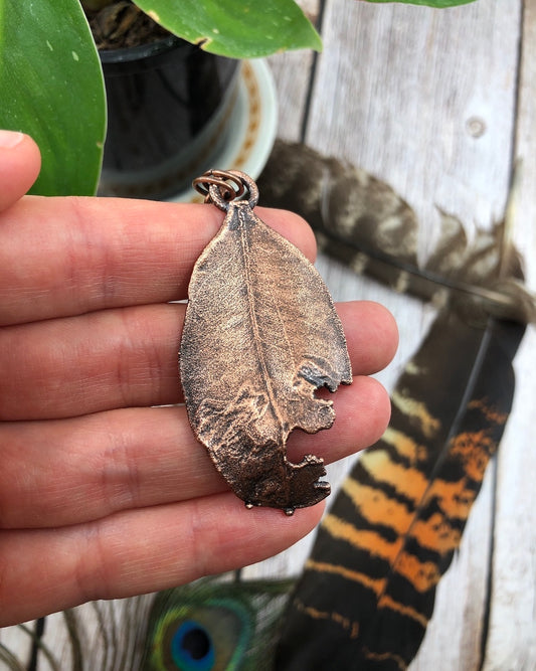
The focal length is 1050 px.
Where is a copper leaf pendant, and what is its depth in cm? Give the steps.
Location: (258, 355)
Edges: (237, 174), (277, 506)
Apparent size = √((277 - 237)² + (506 - 174)²) = 334 px
True size ≈ 5.3 cm
Depth = focal length × true size / apparent size = 1050 × 5.3 / 334 = 16.7 cm
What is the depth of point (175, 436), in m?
0.167
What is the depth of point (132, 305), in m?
0.172
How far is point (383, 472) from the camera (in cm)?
19.9
